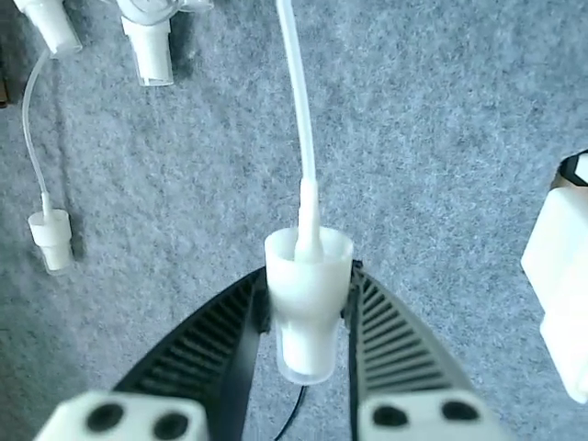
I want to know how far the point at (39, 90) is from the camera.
~260 millimeters
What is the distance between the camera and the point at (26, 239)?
~321 millimeters
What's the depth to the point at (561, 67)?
~177 millimeters
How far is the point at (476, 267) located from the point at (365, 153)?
~86 millimeters
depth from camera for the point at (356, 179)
~224 millimeters
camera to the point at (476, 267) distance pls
~224 millimeters
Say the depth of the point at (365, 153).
~217 millimeters
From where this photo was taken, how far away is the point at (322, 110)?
~214 millimeters
